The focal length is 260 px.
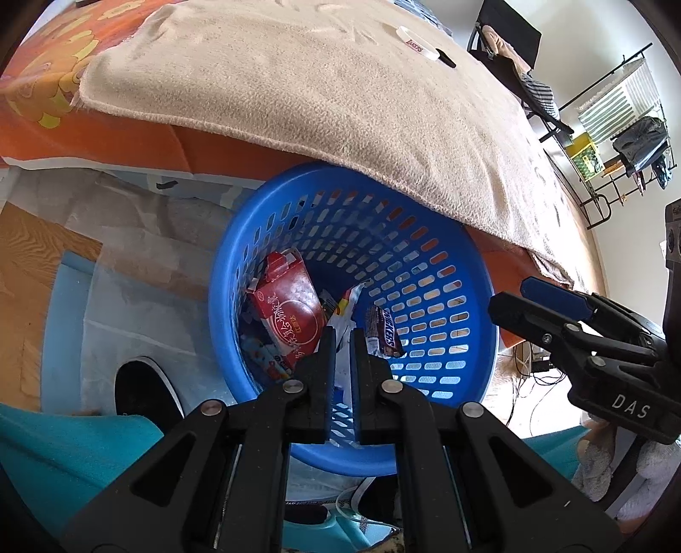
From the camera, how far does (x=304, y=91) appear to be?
0.129m

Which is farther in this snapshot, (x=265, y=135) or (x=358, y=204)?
(x=358, y=204)

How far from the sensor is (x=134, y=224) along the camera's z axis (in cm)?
32.4

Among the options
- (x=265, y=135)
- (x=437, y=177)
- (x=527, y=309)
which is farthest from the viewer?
(x=437, y=177)

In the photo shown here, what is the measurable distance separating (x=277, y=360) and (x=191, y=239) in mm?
230

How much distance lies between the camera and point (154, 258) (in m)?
0.329

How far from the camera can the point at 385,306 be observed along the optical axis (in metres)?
0.372

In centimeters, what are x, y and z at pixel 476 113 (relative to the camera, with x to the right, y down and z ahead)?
(15.5, -17.8, 23.5)

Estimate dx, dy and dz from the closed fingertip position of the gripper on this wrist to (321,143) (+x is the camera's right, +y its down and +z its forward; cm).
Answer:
(-1.0, -10.3, 0.1)

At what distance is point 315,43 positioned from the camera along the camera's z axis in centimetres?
15.2

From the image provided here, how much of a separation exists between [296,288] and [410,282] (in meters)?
0.141

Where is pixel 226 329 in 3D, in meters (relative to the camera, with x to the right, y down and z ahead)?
(-0.061, 0.033, 0.128)

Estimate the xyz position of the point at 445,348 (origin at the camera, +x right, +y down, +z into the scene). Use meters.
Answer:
(0.114, 0.087, 0.262)

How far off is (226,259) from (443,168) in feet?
0.498

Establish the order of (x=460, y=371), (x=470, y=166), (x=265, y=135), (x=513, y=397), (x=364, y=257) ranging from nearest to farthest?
1. (x=265, y=135)
2. (x=470, y=166)
3. (x=460, y=371)
4. (x=364, y=257)
5. (x=513, y=397)

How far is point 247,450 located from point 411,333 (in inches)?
11.69

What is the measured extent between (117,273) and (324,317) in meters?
0.330

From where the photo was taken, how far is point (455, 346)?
25.2 cm

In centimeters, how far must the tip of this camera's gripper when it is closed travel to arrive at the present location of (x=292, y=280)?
18.3

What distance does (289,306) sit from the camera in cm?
30.2

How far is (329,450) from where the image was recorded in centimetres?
13.6

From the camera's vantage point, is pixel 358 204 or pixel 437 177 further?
pixel 358 204

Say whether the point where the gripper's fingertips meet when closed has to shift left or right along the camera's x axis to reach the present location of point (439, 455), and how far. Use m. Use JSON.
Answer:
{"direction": "right", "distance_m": 0.024}

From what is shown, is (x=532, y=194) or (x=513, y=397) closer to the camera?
(x=532, y=194)

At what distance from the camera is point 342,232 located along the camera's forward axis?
12.33 inches

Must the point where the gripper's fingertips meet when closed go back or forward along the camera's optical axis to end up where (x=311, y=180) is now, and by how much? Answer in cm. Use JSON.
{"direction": "forward", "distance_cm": 6.7}

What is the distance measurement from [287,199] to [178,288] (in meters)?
0.257
